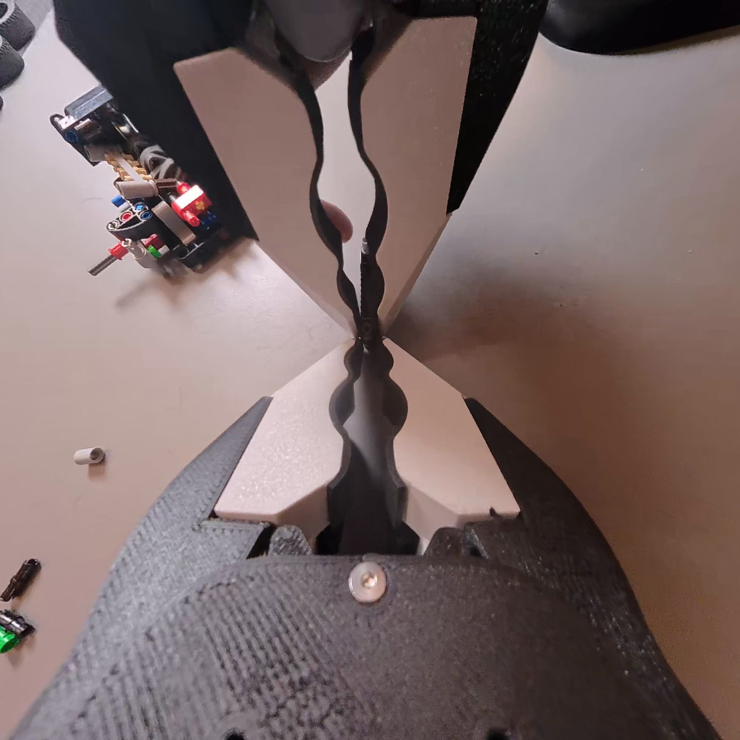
Estimate the true distance between the spot at (486, 428) and the spot at (729, 145).
0.231 meters
Report the depth value at the spot at (729, 145).
0.170 meters
So how far away from us is the spot at (402, 625) in this picture?
0.045 meters
